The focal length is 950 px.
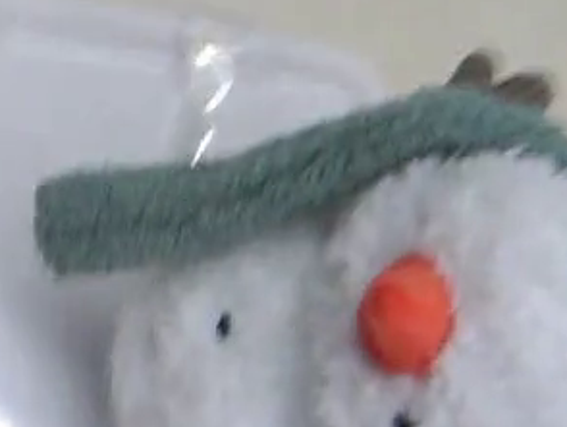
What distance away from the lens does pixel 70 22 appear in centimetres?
40.1

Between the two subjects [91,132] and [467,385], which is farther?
[91,132]

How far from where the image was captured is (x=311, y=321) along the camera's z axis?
0.27 metres

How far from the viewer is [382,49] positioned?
1.529 feet

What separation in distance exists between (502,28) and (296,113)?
0.14 metres

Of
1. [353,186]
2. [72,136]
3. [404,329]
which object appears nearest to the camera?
[404,329]

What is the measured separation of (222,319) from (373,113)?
0.245 feet

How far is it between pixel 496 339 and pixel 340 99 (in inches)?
9.11

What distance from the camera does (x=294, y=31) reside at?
1.468 feet

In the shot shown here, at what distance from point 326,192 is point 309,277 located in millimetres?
25

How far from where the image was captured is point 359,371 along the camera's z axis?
0.25 m

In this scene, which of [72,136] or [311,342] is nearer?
[311,342]

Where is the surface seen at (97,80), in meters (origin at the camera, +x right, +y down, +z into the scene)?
(-0.078, -0.055, 0.402)

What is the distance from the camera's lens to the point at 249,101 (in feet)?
1.40

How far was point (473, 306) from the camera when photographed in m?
0.23

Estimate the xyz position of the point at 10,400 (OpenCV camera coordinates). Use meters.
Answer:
(-0.102, 0.070, 0.356)

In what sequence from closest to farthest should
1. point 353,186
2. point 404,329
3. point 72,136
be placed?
point 404,329 < point 353,186 < point 72,136

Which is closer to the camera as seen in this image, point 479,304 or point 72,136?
point 479,304

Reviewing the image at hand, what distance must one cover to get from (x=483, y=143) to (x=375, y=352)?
0.213ft

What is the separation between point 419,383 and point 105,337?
0.17 m

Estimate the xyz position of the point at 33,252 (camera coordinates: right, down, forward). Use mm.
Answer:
(-98, 15, 373)

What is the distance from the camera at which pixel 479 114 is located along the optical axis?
0.858ft

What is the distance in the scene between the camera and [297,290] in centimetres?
27.3
